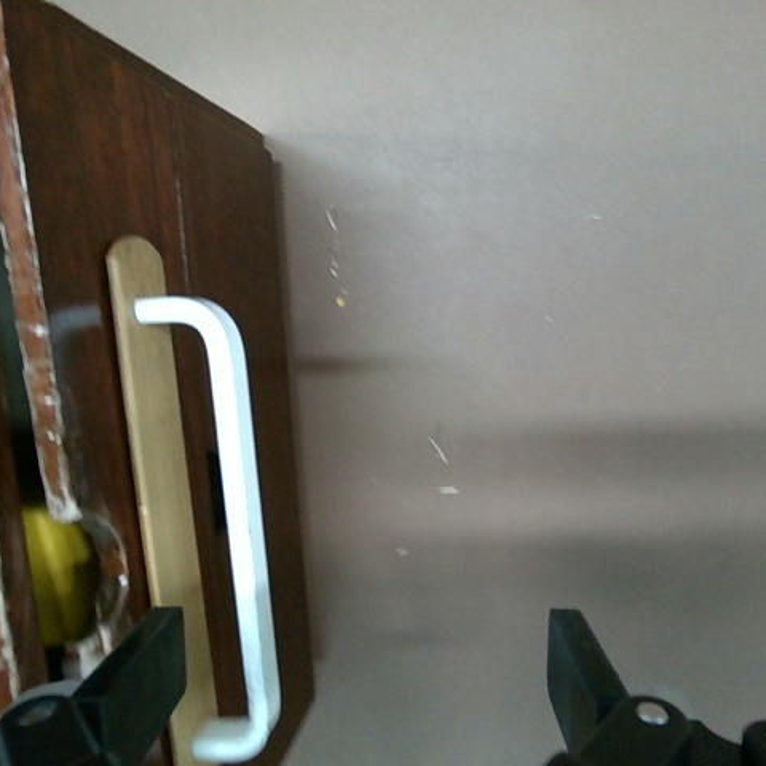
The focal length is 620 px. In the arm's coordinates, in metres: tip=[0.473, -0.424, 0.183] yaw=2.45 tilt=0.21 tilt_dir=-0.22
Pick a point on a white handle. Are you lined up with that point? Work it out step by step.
White handle: pixel (227, 741)
Where the gripper would land: (451, 437)
Offset right in the picture ≈ -0.060 m
Offset up in the picture ≈ -0.068 m
Picture right, in the arm's axes = (cos(yaw), sin(yaw)) = (cos(2.45), sin(2.45)) = (-0.770, 0.638)
Picture up, in the arm's axes = (-sin(yaw), cos(yaw)) = (-0.638, -0.770)
Move = offset right × picture right + offset up × picture up = -0.060 × (-0.770, 0.638) + (-0.068) × (-0.638, -0.770) = (0.090, 0.014) m
Target = tip + move = (0.473, -0.424) + (0.090, 0.014) = (0.563, -0.410) m
Distance to move = √(0.090² + 0.014²) = 0.091 m
Lined up (within 0.02 m)? 0.091 ≥ 0.02, so no
